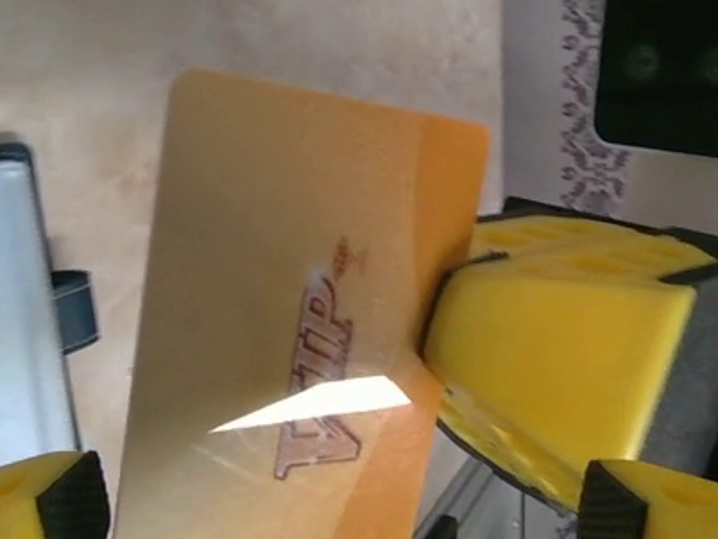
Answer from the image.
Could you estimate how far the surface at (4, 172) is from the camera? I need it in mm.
The camera is 187 millimetres from the surface at (4, 172).
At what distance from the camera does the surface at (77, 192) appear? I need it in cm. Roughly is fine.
Depth: 22 centimetres.
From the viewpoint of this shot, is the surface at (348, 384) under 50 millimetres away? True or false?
False.
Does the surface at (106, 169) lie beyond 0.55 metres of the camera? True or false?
False.
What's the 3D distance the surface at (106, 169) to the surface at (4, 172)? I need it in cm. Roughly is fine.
Straight line: 5 centimetres.
